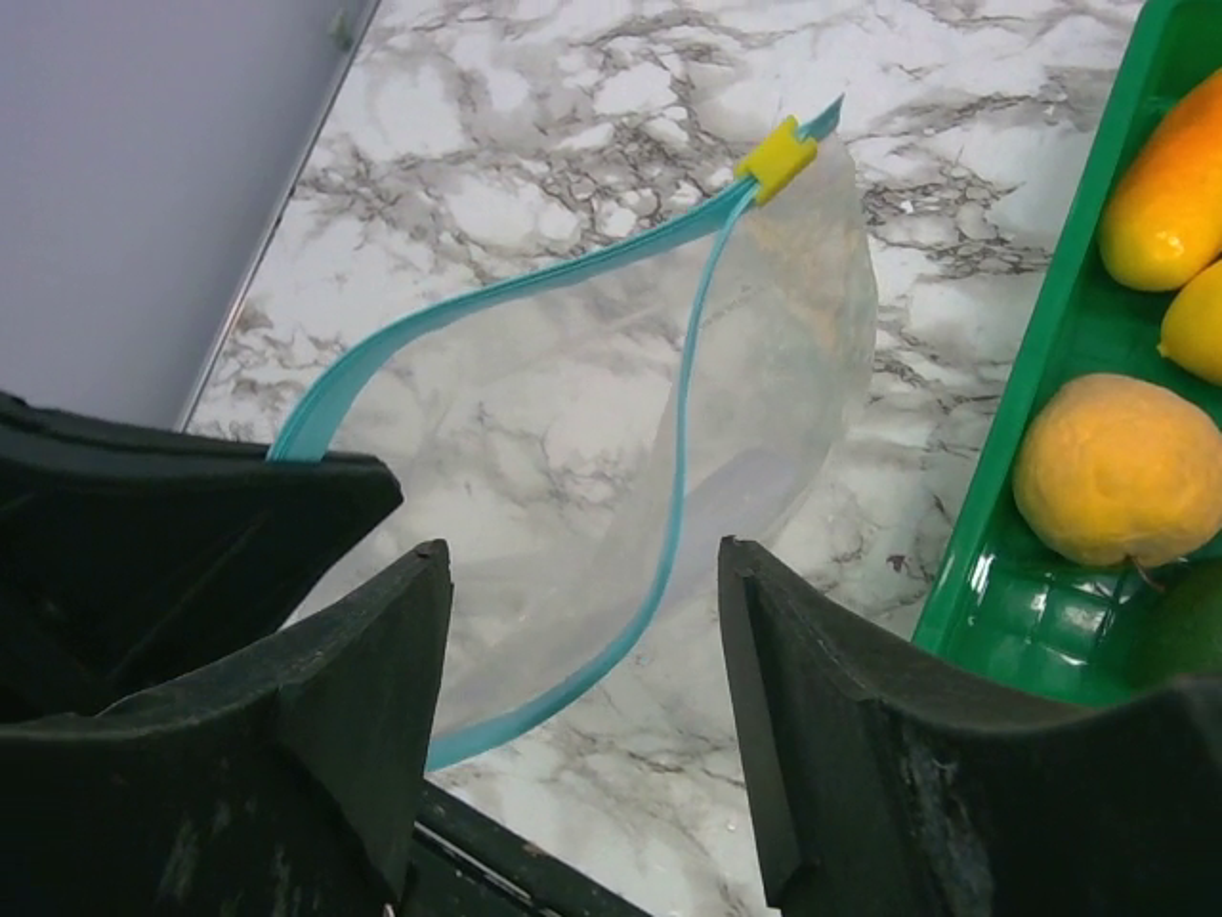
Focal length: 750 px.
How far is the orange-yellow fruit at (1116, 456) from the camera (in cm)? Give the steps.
Physical size ≈ 7.6 cm
Edge pixels: (1116, 375), (1116, 562)
Apparent size = 562 - 375 = 187 px
Depth = focal length * physical size / apparent size = 750 * 7.6 / 187 = 30.5 cm
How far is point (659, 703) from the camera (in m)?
0.40
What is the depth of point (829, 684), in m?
0.08
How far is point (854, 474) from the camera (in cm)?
38.9
